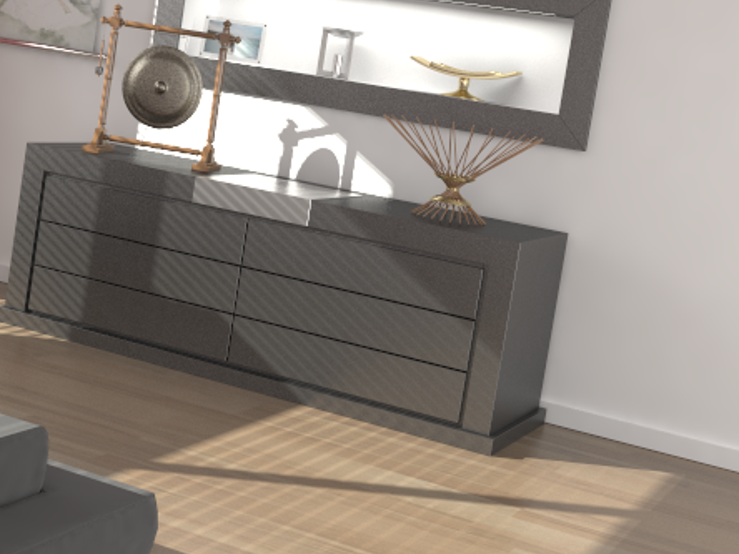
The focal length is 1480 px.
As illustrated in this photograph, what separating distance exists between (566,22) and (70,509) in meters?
2.83

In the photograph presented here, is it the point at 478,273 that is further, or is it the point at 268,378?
the point at 268,378

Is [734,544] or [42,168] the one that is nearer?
[734,544]

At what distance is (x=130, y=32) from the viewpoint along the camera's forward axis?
5.24m

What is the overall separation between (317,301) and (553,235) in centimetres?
74

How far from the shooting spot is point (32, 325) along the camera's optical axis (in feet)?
15.8

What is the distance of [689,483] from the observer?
432cm

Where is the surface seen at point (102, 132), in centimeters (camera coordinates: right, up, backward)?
(-89, 48, -485)

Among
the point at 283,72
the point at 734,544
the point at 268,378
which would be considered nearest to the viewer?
the point at 734,544

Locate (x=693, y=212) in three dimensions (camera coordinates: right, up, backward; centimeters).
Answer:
(97, 20, -453)

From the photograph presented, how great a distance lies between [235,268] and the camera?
14.8 ft

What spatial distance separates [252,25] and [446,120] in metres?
0.88

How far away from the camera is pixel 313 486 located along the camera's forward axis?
3667mm

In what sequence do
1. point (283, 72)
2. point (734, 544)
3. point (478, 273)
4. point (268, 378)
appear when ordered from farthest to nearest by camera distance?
1. point (283, 72)
2. point (268, 378)
3. point (478, 273)
4. point (734, 544)

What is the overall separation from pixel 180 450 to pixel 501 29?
1978 mm

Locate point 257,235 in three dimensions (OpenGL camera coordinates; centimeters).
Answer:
(-34, 13, -448)

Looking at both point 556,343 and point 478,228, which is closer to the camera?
point 478,228

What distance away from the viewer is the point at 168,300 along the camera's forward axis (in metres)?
4.62

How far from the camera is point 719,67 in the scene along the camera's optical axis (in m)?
4.47

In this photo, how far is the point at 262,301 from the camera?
449 centimetres

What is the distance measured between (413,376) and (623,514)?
743 mm

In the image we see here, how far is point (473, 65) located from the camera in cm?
501

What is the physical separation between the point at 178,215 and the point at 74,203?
0.39 meters
